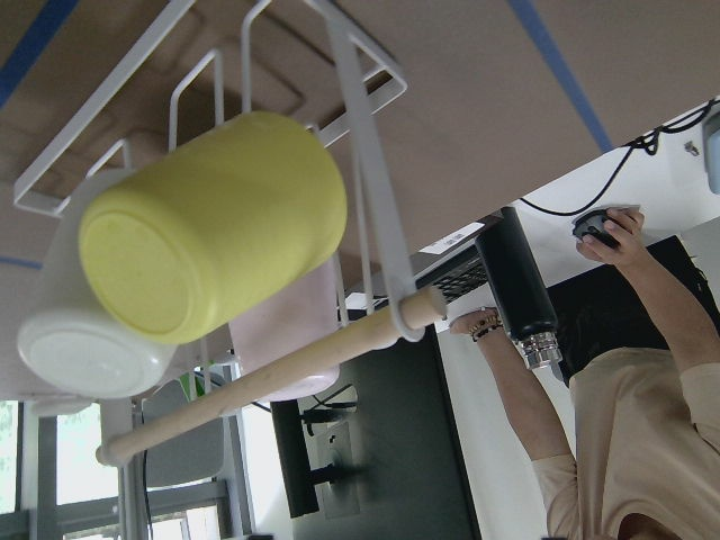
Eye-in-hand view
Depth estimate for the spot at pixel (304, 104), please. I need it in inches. 12.7
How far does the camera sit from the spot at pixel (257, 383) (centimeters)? 24.0
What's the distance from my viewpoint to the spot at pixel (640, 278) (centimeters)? 91.3
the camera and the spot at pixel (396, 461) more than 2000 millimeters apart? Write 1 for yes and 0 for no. 0
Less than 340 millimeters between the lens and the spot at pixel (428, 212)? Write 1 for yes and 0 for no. 0
